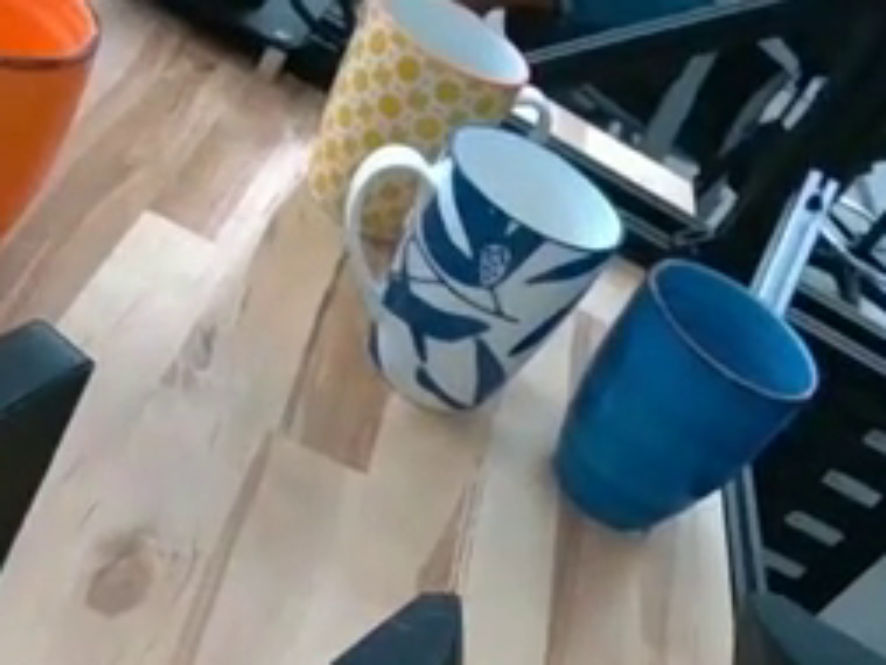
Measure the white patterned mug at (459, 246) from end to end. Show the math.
True size ~ 11.5 cm
Edges: (371, 342), (549, 149)
Size in pixels = sqrt((549 - 371)**2 + (342 - 149)**2) = 263 px
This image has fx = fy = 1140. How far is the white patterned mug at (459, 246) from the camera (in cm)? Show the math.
Distance from the camera = focal length * true size / size in pixels = 1140 * 11.5 / 263 = 49.8 cm
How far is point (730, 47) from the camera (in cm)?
67.0
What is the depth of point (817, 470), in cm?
81.1
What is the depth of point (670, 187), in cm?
81.9
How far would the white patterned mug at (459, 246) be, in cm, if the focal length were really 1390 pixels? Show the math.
Distance from the camera = focal length * true size / size in pixels = 1390 * 11.5 / 263 = 60.8 cm
